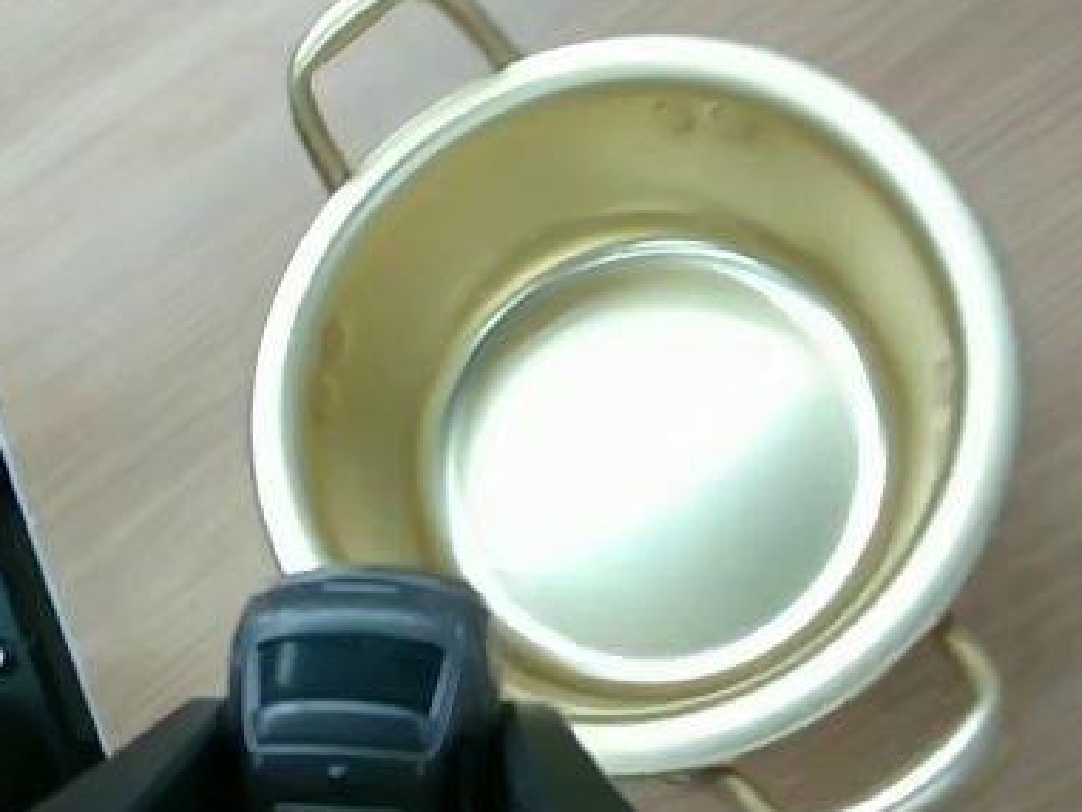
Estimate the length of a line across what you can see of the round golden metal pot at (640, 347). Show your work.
Actual span ≈ 16.5 cm
Edge pixels: (255, 378), (1009, 464)
Apparent span = √((1009 - 255)² + (464 - 378)²) = 759 px
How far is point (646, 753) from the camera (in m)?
0.22
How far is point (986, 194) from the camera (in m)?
0.29
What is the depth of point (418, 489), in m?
0.31
